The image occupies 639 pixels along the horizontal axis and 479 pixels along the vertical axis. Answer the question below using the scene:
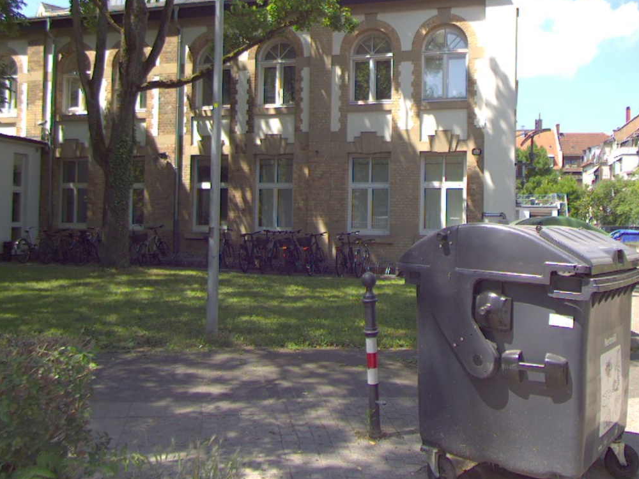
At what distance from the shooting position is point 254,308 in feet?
27.4

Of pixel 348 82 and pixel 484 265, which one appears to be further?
pixel 348 82

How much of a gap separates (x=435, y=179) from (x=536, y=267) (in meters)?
14.9

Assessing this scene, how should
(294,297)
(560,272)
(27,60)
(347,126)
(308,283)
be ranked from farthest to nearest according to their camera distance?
1. (27,60)
2. (347,126)
3. (308,283)
4. (294,297)
5. (560,272)

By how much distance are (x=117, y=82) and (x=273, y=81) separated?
634 cm

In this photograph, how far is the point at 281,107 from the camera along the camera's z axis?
1856 cm

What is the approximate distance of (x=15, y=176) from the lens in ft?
67.2

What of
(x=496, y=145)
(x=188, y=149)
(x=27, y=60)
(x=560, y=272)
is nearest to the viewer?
(x=560, y=272)

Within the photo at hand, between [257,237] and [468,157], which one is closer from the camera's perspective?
[468,157]

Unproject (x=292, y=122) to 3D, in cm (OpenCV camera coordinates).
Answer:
(-80, -334, 1846)

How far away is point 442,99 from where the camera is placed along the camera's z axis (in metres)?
17.2

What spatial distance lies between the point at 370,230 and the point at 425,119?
3365 mm

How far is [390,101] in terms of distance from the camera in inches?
694

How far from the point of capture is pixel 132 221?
67.0 ft

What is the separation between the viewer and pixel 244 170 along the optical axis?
62.2ft

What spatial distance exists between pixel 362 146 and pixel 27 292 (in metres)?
10.5

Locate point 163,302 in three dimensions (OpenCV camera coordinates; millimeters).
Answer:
(-2147, 823, 8767)

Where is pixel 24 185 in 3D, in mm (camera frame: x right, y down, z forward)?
(-9577, -1693, 20515)

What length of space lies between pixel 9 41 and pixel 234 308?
17.8 m

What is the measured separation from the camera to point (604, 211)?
74423 mm

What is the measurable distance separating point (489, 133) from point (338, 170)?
14.2 feet

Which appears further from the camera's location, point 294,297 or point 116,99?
point 116,99

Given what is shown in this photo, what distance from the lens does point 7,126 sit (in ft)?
70.3
